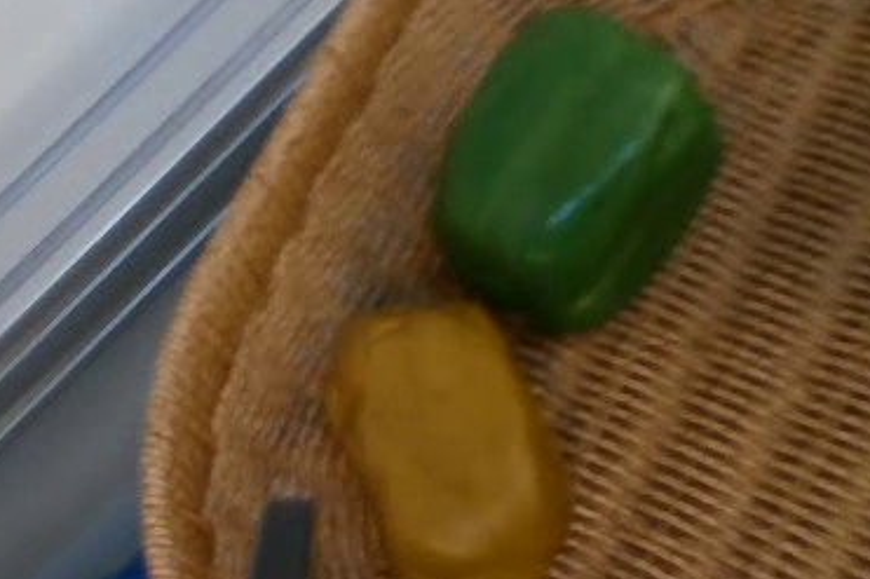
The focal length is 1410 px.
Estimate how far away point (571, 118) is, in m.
0.392
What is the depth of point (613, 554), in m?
0.402
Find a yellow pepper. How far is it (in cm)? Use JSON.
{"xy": [442, 430], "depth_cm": 37.7}
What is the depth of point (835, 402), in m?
0.404
